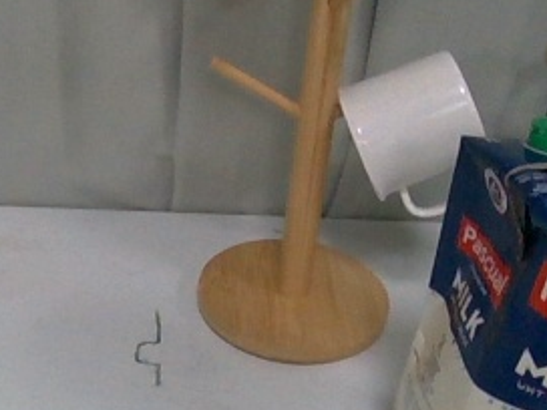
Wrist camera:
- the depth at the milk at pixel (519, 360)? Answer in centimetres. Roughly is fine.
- It's about 31 cm away.
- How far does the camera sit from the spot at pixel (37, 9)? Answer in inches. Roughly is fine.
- Looks like 20 in.
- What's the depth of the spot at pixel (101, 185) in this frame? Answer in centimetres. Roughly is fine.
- It's roughly 61 cm from the lens.
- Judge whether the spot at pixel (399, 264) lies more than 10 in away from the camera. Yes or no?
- yes
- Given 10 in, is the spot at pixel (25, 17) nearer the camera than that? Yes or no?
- no
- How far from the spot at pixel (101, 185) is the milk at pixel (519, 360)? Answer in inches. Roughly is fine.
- Roughly 15 in.
